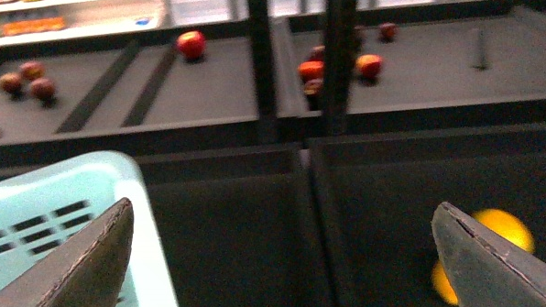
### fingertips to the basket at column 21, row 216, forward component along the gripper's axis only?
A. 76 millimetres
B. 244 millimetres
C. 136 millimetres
C.

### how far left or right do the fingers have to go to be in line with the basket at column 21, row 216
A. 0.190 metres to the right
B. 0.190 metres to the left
B.

